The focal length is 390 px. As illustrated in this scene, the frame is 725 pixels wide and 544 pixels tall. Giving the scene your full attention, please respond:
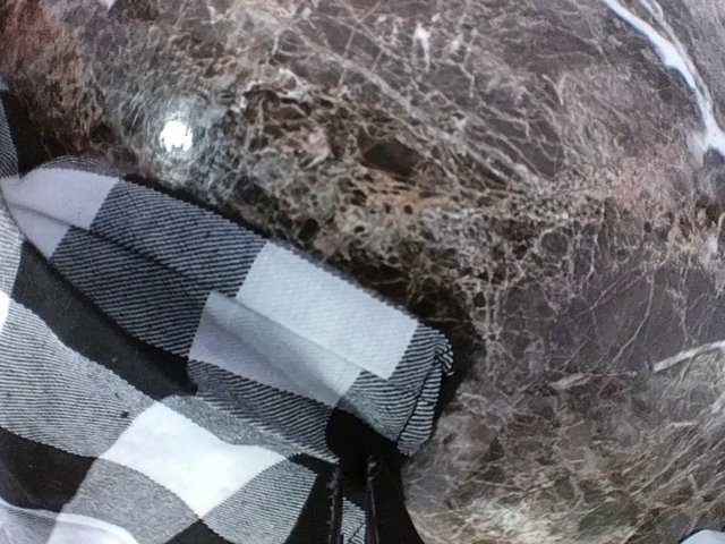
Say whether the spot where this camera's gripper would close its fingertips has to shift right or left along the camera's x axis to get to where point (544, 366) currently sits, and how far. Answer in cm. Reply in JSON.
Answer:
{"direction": "right", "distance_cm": 5.2}

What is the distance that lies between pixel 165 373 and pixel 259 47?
0.088 meters

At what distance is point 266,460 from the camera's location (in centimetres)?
9.7

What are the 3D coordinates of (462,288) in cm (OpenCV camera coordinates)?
(2.7, 0.4, 9.3)

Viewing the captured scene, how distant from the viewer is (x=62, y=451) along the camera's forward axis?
0.096m

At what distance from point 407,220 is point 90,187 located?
0.259 feet

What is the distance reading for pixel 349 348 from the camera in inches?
3.48

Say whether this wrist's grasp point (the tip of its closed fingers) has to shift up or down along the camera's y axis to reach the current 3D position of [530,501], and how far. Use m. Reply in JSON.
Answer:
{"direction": "down", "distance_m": 0.023}

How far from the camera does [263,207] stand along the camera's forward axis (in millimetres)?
91

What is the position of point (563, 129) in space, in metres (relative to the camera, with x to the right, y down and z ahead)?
(0.055, -0.037, 0.086)

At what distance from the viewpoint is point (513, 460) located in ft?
0.329

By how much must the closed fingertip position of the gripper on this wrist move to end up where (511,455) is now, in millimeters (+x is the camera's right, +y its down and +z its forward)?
(47, 2, 6)

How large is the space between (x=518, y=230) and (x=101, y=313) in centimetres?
11.0

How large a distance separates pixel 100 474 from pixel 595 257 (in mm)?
167

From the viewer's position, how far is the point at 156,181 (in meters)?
0.091

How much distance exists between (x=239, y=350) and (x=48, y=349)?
2.41 inches

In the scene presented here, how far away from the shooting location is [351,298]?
3.42 inches

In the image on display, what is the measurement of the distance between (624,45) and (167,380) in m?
0.162

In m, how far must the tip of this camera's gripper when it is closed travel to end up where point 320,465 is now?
0.010

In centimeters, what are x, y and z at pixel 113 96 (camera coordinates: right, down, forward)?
(-6.7, -5.0, 8.7)

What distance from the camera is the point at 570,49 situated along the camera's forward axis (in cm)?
8.3

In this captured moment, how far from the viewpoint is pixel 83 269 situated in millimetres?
85
